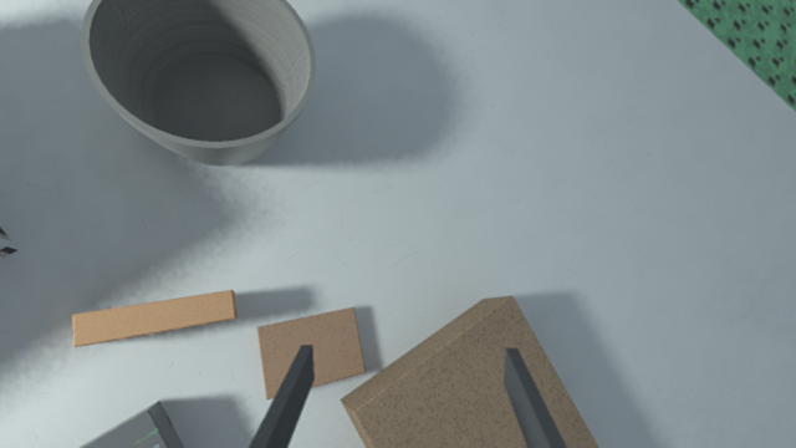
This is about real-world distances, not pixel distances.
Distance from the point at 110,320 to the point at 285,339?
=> about 110 millimeters
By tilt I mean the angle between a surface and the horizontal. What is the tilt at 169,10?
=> about 77°
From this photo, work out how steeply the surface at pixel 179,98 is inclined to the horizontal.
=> about 0°
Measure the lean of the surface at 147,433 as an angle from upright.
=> about 90°
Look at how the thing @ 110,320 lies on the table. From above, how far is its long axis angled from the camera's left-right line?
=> about 11°
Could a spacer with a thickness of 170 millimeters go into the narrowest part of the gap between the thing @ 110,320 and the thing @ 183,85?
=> no
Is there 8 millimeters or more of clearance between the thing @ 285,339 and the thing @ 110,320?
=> yes
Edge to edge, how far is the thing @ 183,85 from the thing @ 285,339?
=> about 124 millimeters
